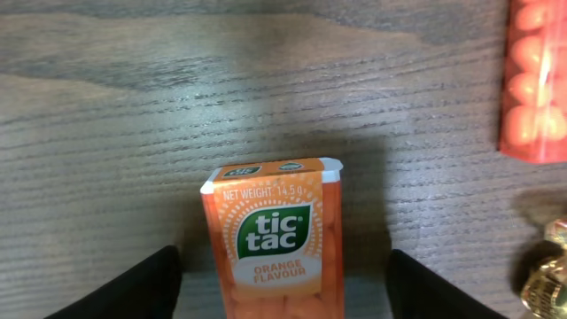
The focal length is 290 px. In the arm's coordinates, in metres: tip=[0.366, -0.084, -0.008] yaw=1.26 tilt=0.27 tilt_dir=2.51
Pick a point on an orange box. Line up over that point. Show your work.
Orange box: at (275, 235)
Going straight down, the gripper lands at: (278, 266)
Offset right in the picture ≈ 0.000 m
Offset up in the picture ≈ 0.018 m
Picture right, in the arm's axes = (cos(yaw), sin(yaw)) = (cos(1.26), sin(1.26)) = (0.306, 0.952)
Picture up, in the arm's axes = (-sin(yaw), cos(yaw)) = (-0.952, 0.306)
Move = offset right × picture right + offset up × picture up = 0.000 × (0.306, 0.952) + 0.018 × (-0.952, 0.306) = (-0.017, 0.006) m
New position = tip + move = (0.366, -0.084) + (-0.017, 0.006) = (0.349, -0.078) m
Length of the move = √((-0.017)² + 0.006²) = 0.018 m
Lined up to begin with (within 0.02 m)? 0.018 < 0.02, so yes
